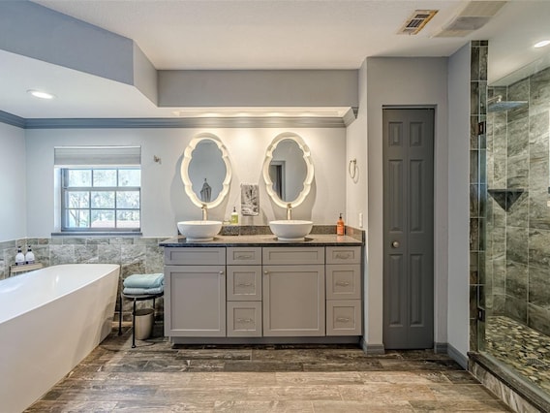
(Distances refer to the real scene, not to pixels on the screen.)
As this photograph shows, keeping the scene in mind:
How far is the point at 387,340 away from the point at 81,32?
355cm

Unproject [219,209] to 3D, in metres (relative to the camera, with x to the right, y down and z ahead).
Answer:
(-0.65, 0.04, 3.45)

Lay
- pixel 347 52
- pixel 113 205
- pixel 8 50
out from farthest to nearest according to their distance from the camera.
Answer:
pixel 113 205 > pixel 347 52 > pixel 8 50

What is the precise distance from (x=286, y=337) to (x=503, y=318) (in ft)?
7.79

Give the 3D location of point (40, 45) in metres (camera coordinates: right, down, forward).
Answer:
(-1.57, -1.08, 1.95)

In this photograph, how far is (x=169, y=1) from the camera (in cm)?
188

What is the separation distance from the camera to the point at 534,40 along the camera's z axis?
2.43m

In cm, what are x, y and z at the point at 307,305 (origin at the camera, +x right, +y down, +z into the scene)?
(30, 95, 288)

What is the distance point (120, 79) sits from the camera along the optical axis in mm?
2297

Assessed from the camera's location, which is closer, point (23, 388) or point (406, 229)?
point (23, 388)

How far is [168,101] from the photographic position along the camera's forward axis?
2914mm

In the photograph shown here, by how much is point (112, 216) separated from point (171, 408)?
2.34m

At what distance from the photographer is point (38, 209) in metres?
3.38

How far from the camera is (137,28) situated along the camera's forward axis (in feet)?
7.11

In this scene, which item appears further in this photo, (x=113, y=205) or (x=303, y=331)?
(x=113, y=205)

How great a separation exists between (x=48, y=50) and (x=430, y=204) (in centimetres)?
325

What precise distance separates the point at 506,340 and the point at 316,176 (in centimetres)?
234

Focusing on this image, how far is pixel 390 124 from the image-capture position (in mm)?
2799

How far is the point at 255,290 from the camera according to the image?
2.86 meters

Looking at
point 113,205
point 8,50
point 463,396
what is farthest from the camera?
point 113,205

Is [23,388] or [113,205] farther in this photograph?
[113,205]

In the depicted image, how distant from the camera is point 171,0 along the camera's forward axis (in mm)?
1871

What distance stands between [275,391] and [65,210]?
10.2 ft
